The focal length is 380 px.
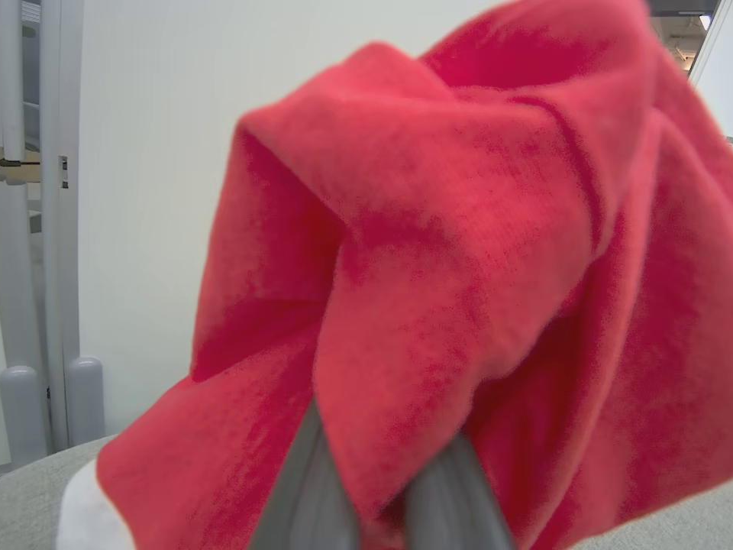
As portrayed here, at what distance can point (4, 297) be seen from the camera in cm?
39.2

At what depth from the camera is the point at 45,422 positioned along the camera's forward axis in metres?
0.456

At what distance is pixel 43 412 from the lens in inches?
17.78

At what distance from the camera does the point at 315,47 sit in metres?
0.456

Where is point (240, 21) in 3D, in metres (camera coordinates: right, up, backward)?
(-0.137, 0.277, -0.401)

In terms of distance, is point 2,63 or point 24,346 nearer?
point 2,63

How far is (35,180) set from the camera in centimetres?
36.9

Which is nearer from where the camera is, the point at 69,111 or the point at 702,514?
the point at 702,514

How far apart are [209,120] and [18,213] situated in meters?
0.218

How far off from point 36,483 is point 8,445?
37.6 centimetres

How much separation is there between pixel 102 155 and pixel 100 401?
31.5cm

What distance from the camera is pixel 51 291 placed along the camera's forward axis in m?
0.417

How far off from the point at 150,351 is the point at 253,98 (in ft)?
1.185

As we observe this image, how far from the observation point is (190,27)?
38.0 cm

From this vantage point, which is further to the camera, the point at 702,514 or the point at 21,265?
the point at 21,265

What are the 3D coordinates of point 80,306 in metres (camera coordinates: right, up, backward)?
(-0.340, -0.038, -0.439)

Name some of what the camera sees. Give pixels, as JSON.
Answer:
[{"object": "white band", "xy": [82, 519]}]

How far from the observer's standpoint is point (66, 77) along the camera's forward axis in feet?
1.141
